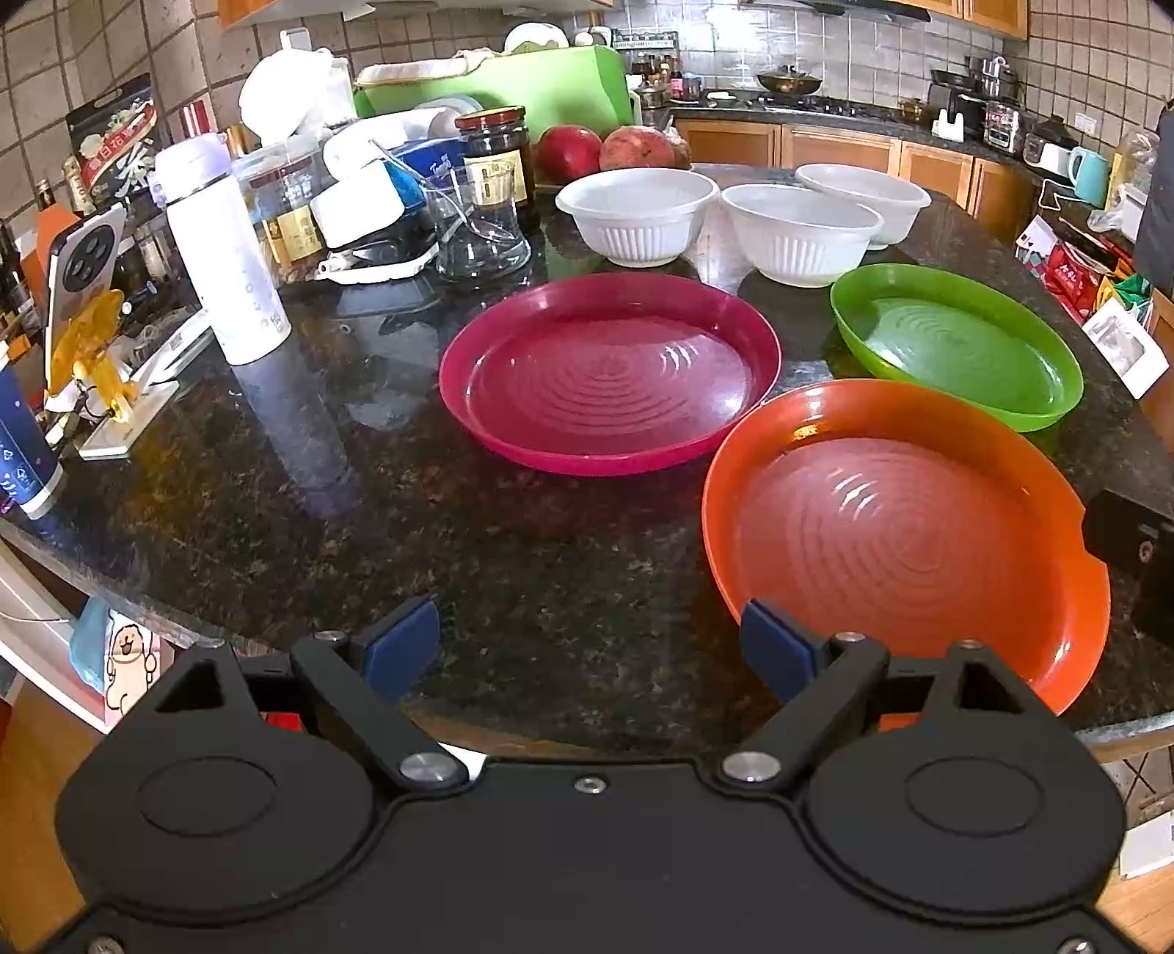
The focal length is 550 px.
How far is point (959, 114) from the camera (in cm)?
179.5
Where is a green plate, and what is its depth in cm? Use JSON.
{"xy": [935, 329], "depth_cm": 32.4}
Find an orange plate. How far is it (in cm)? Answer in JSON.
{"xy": [886, 511], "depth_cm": 22.1}
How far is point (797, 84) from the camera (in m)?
2.070
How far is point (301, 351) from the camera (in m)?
0.385
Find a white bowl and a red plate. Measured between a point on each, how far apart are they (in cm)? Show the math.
White bowl: at (637, 216), depth ≈ 35.5 cm
Red plate: at (613, 372), depth ≈ 31.0 cm
Offset across the image ≈ 12.5 cm
Depth offset = 35.5 − 31.0 = 4.5 cm
Straight-line distance = √(offset across the image² + depth offset²) = √(12.5² + 4.5²) = 13.3 cm
